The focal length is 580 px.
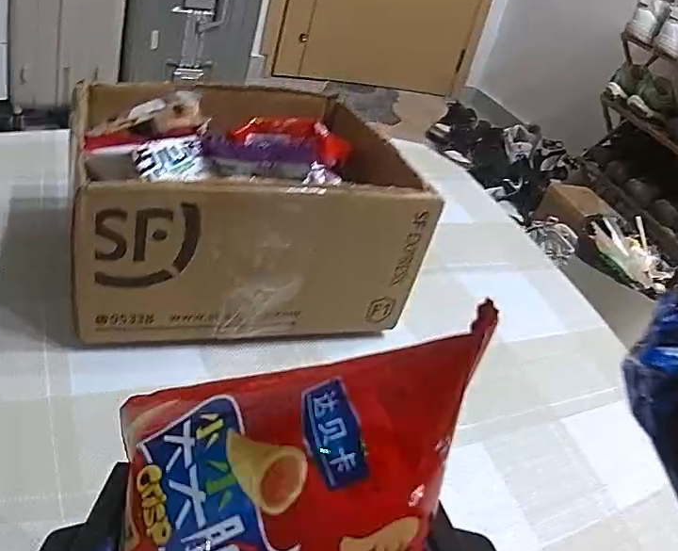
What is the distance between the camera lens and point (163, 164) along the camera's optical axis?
1.032 feet

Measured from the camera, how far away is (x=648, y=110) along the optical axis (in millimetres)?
1777

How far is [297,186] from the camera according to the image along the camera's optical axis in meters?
0.29

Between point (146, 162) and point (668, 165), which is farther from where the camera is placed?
point (668, 165)

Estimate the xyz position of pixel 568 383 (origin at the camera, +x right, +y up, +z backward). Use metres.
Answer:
(0.181, -0.080, -0.422)

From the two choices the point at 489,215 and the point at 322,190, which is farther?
the point at 489,215

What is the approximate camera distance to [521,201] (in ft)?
6.21

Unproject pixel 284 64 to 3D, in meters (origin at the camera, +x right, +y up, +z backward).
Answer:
(-0.226, 0.956, -2.487)

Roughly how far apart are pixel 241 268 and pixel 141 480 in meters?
0.23

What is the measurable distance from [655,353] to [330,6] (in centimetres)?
259.3

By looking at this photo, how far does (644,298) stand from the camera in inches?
43.01

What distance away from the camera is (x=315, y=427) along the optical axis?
0.09 meters

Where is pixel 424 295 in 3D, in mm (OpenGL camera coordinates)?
(67, -15, -450)

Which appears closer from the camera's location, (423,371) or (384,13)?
(423,371)

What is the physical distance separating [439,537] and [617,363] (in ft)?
1.46

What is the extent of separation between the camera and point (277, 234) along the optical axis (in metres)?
0.30

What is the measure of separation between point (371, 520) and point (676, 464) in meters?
0.06

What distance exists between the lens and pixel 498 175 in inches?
78.93

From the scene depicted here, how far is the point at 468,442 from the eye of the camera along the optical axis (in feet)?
1.12

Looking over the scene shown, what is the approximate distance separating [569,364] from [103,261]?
359mm

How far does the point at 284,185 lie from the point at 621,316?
3.511 feet

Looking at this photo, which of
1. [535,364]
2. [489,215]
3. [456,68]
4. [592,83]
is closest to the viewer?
[535,364]

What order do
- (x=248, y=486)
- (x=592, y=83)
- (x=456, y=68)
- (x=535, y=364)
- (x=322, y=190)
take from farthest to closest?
(x=456, y=68)
(x=592, y=83)
(x=535, y=364)
(x=322, y=190)
(x=248, y=486)
